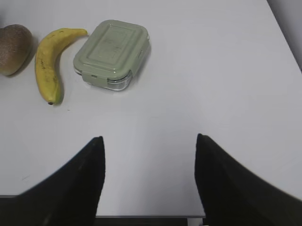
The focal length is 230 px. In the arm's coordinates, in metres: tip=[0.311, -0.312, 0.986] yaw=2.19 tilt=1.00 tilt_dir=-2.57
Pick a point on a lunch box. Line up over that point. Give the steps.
Lunch box: at (112, 53)
Where the gripper would land: (134, 214)
Offset right in the picture ~ -0.045 m
Offset up in the picture ~ 0.246 m
Picture right, in the arm's axes = (cos(yaw), sin(yaw)) = (cos(2.19), sin(2.19)) = (-0.580, 0.814)
Picture up, in the arm's axes = (-sin(yaw), cos(yaw)) = (-0.814, -0.580)
Move = offset right * picture right + offset up * picture up = -0.045 * (-0.580, 0.814) + 0.246 * (-0.814, -0.580) = (-0.174, -0.179) m
Target = tip + move = (0.311, -0.312) + (-0.174, -0.179) = (0.137, -0.491) m
Length of the move = sqrt((-0.174)**2 + (-0.179)**2) = 0.250 m
Already lined up (within 0.02 m)? 0.250 >= 0.02, so no
